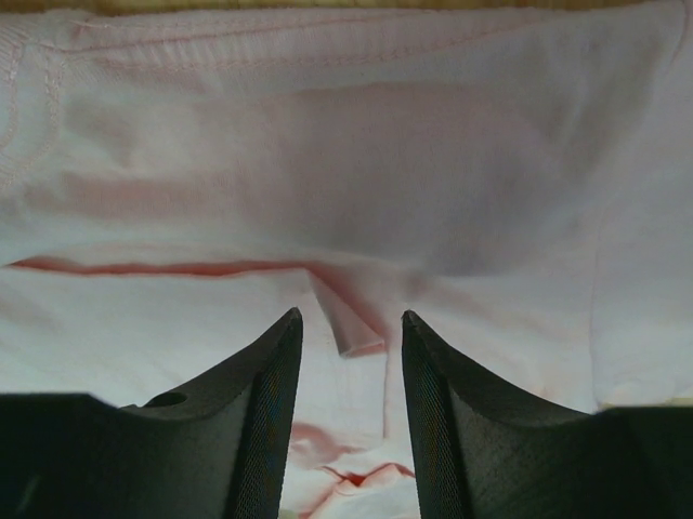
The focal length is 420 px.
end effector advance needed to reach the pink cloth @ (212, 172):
1.6 centimeters
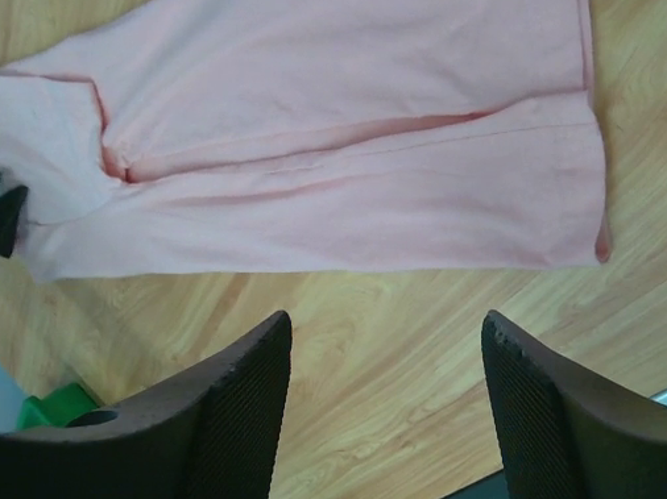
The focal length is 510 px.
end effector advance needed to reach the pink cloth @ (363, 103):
20.0 centimeters
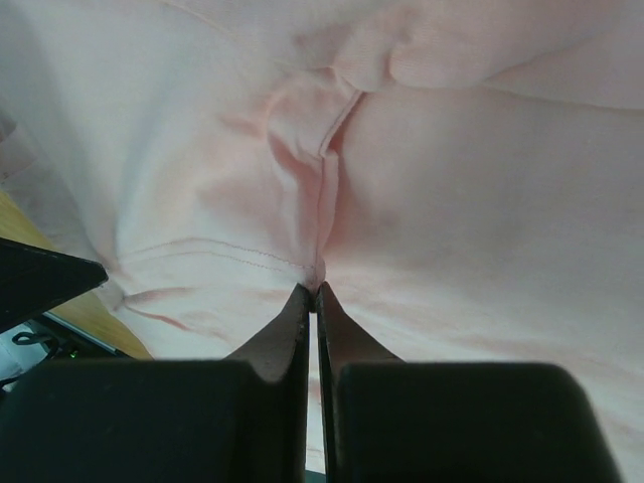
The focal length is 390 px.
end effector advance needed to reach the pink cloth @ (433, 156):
2.4 centimeters
